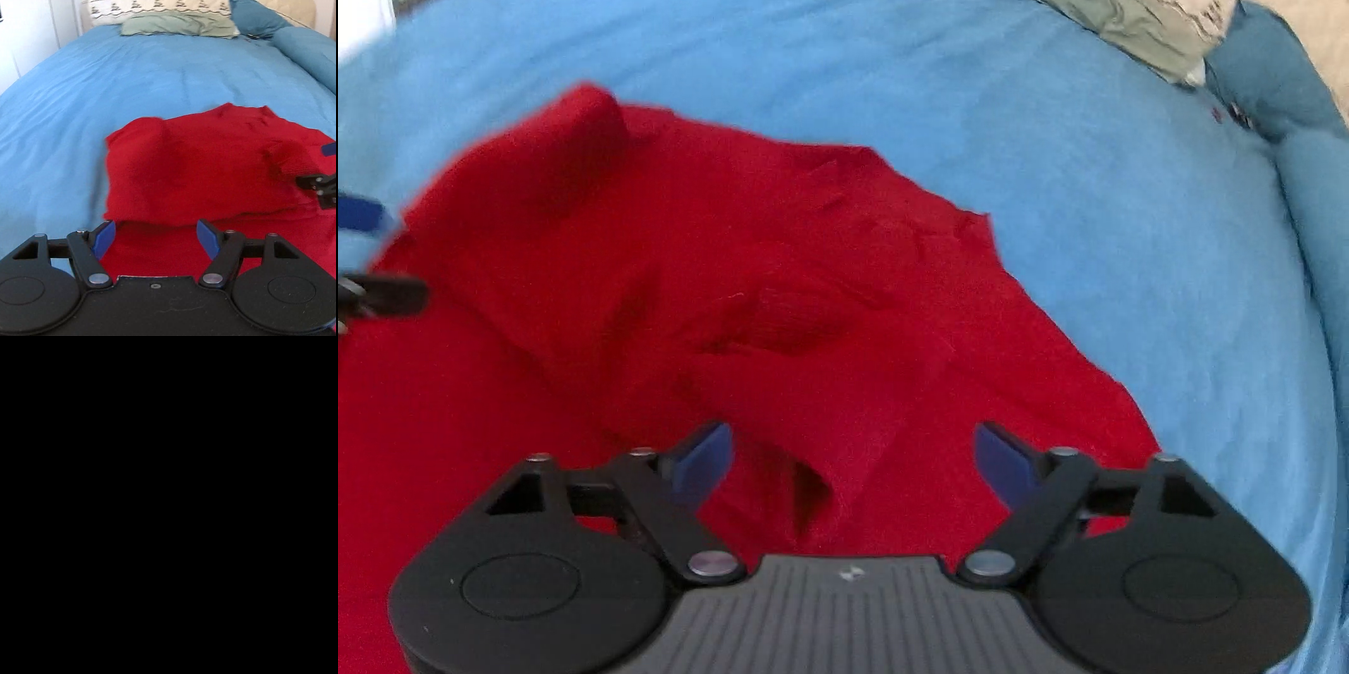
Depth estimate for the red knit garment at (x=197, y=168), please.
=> Roughly 221mm
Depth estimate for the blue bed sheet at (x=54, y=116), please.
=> Roughly 318mm
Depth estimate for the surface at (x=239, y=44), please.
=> Roughly 756mm
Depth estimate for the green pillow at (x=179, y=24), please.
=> Roughly 820mm
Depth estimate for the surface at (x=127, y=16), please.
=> Roughly 1022mm
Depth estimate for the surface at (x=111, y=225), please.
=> Roughly 122mm
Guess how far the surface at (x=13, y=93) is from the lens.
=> Roughly 400mm
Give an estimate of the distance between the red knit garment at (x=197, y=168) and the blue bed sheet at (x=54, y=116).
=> Roughly 289mm
